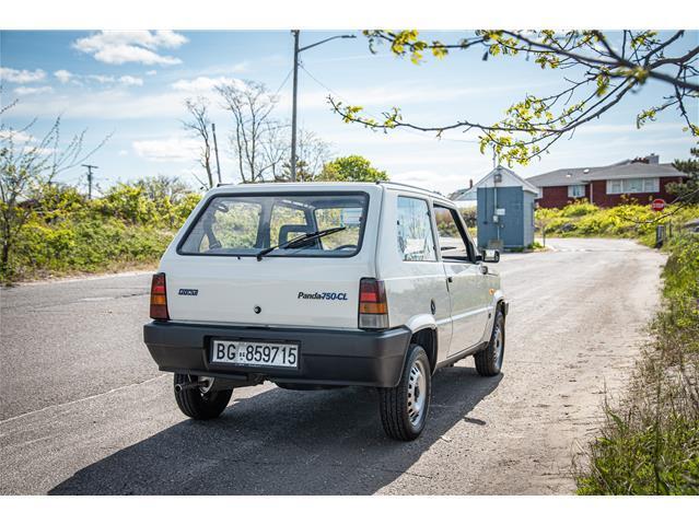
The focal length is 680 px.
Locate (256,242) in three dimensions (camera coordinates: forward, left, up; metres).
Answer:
(5.32, 0.73, 0.15)

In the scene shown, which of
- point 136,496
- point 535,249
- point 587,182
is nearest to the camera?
point 136,496

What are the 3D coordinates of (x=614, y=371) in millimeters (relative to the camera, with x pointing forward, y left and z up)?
(7591, -2944, -1217)

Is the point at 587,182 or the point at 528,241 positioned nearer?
the point at 528,241

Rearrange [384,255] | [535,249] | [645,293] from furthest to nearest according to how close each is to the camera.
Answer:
[535,249], [645,293], [384,255]

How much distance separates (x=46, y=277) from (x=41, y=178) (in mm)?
2482

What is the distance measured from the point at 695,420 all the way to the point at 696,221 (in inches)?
458

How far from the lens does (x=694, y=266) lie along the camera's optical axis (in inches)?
497

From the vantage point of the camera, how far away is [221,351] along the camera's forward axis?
4800mm

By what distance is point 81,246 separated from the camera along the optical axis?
65.3ft

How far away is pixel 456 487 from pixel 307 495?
0.90 meters

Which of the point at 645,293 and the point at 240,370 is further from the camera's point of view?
the point at 645,293

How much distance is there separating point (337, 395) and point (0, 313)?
738cm

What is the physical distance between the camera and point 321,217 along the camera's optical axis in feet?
17.8

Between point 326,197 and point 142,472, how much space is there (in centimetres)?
227

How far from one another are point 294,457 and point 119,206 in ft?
70.5

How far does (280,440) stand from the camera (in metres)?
5.02

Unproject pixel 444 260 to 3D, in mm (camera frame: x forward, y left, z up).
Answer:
(5895, -822, 10)

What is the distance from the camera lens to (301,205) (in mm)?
5496

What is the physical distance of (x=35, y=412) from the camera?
5.63m

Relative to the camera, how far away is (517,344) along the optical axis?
30.7 feet

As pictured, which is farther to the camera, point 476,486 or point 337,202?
point 337,202

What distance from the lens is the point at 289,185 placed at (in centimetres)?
528
